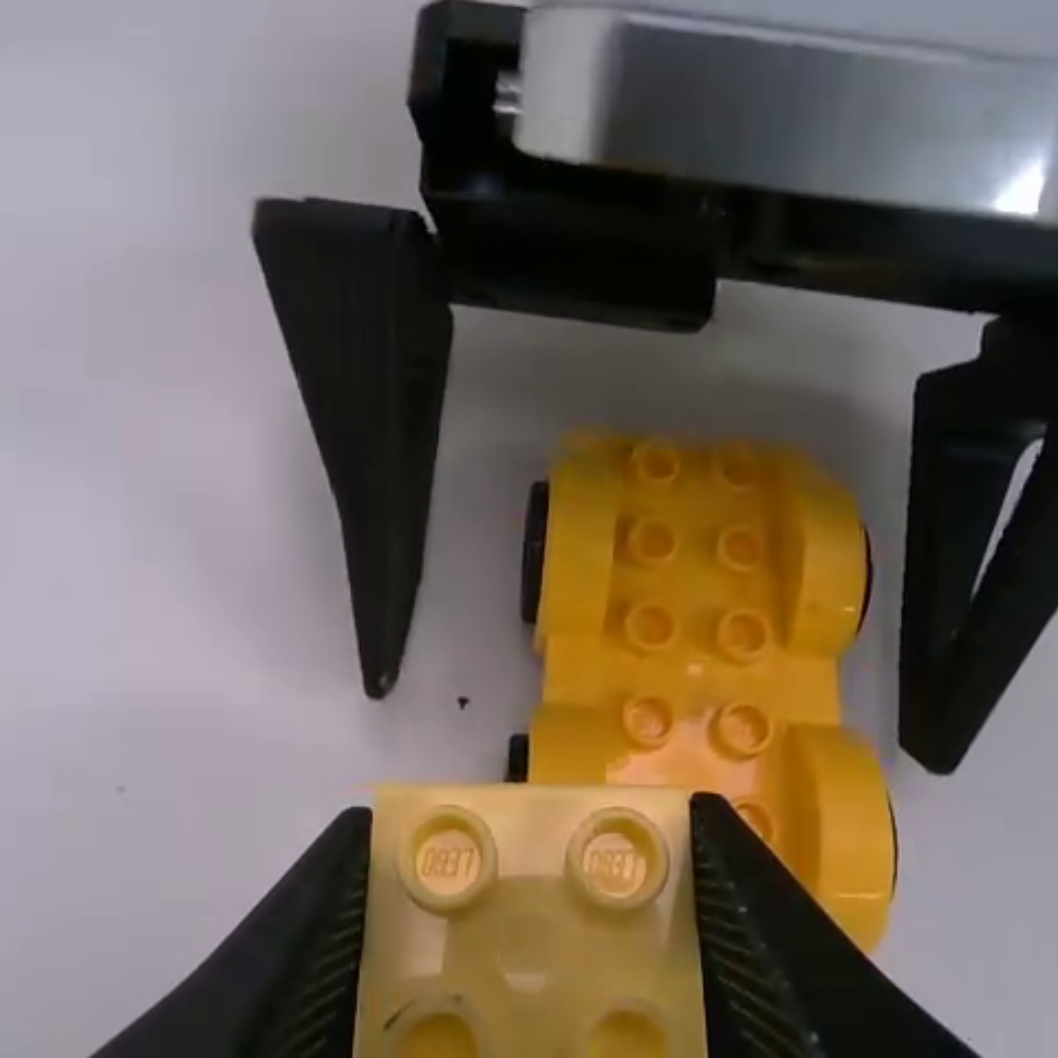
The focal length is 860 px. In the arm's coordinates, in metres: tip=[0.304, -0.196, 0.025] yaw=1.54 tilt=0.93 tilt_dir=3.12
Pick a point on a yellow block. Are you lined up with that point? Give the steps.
Yellow block: at (532, 909)
Going straight down, the gripper lands at: (532, 849)
Gap right in the picture ≈ 0.000 m
Gap up in the picture ≈ -0.007 m
Picture right, in the arm's axes = (cos(yaw), sin(yaw)) = (cos(1.54), sin(1.54)) = (0.031, 1.000)
Picture up, in the arm's axes = (-sin(yaw), cos(yaw)) = (-1.000, 0.031)
Move = gap right * picture right + gap up * picture up = 0.000 * (0.031, 1.000) + (-0.007) * (-1.000, 0.031) = (0.007, 0.000) m
New position = tip + move = (0.304, -0.196) + (0.007, 0.000) = (0.311, -0.196) m
Length of the move = sqrt(0.007^2 + 0.000^2) = 0.007 m
Lined up (within 0.02 m)? 0.007 < 0.02, so yes
